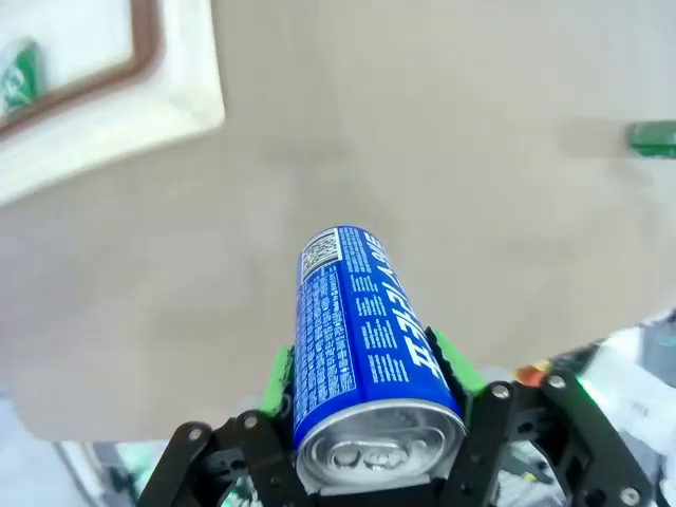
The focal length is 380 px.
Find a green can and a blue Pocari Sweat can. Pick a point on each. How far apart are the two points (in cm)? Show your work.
Green can: pixel (649, 137), depth ≈ 35.8 cm
Blue Pocari Sweat can: pixel (376, 411), depth ≈ 9.3 cm
Offset across the image ≈ 43.5 cm
Depth offset = 35.8 − 9.3 = 26.5 cm
Straight-line distance = √(offset across the image² + depth offset²) = √(43.5² + 26.5²) = 50.9 cm
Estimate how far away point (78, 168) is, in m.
0.338
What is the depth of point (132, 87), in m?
0.326
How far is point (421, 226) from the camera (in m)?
0.401
